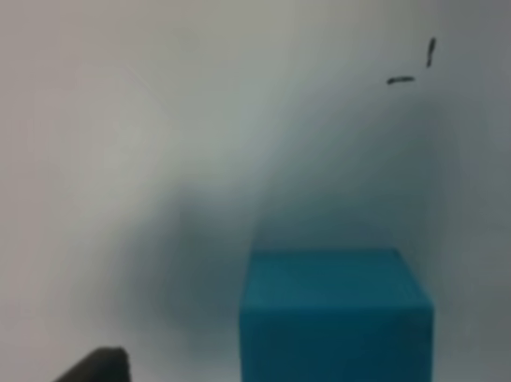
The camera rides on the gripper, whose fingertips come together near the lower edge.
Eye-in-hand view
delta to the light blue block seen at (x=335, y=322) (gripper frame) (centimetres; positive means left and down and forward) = [-0.5, -1.0, +0.2]
